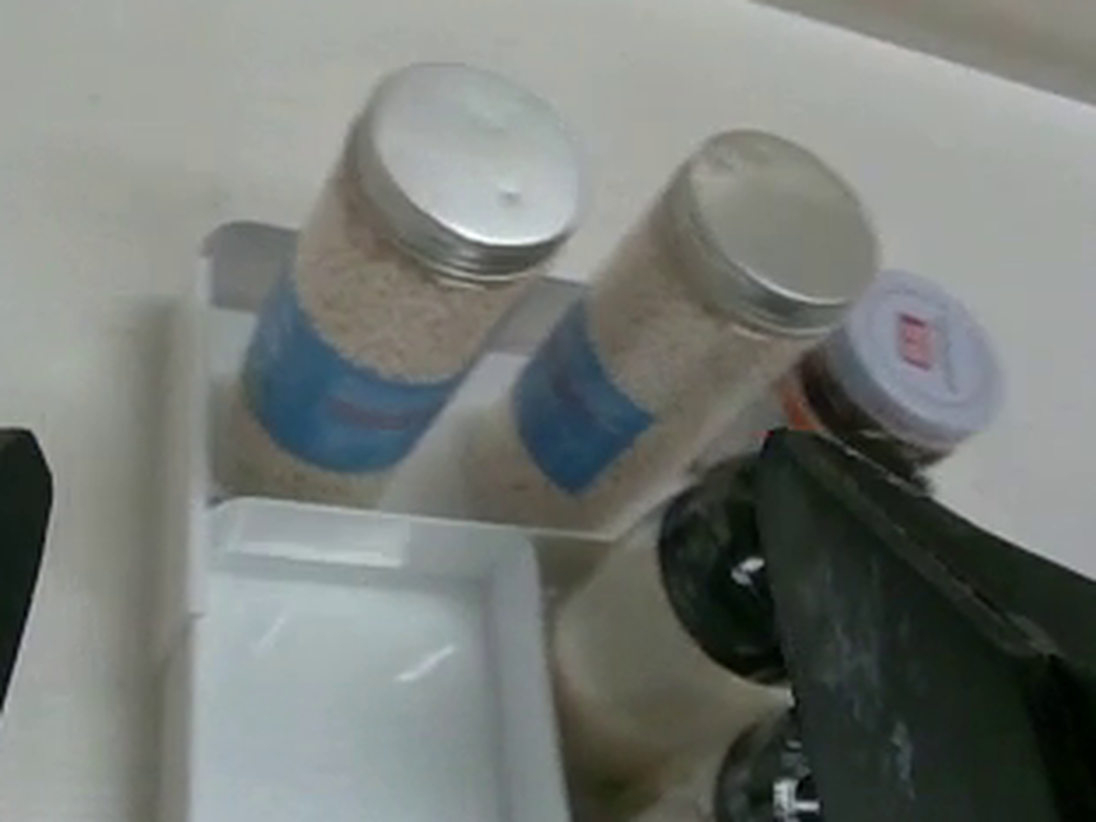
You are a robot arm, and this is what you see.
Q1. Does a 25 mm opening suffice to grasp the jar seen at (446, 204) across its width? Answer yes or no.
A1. no

